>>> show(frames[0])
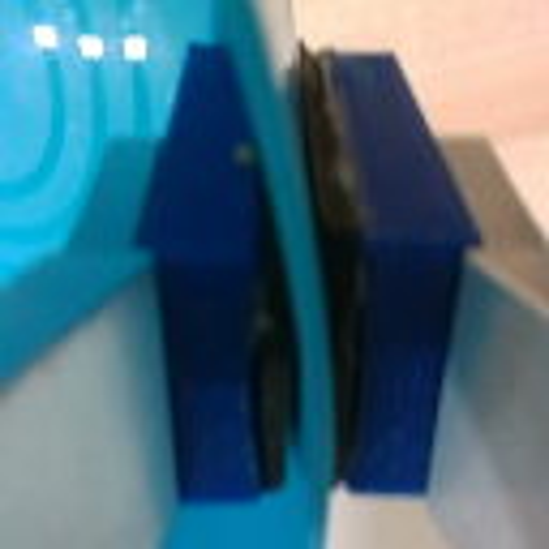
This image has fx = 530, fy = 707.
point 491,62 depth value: 10.4in
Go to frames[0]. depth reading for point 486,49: 10.3in
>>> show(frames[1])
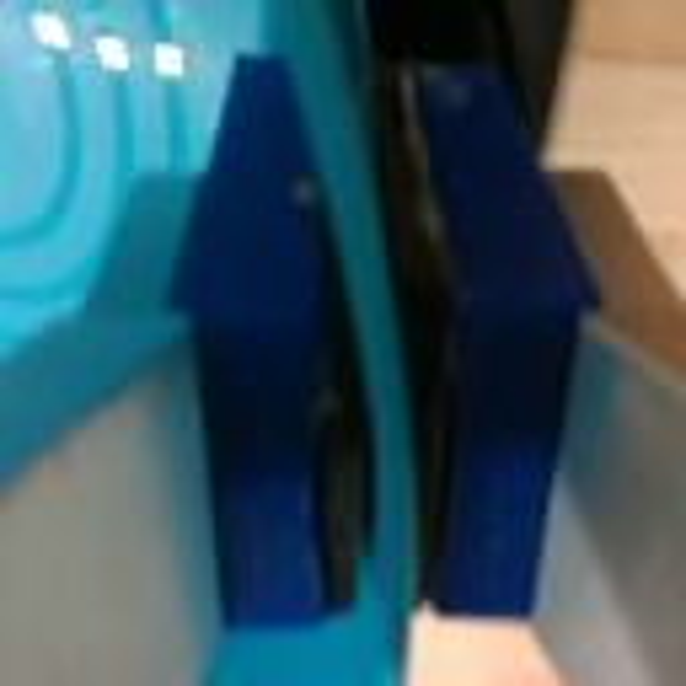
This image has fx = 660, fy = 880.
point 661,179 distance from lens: 16.0in
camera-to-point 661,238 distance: 16.5in
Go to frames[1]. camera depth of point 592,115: 15.7in
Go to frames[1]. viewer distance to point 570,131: 15.8in
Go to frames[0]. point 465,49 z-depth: 10.3in
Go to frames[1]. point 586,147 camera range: 15.9in
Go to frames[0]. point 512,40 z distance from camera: 10.3in
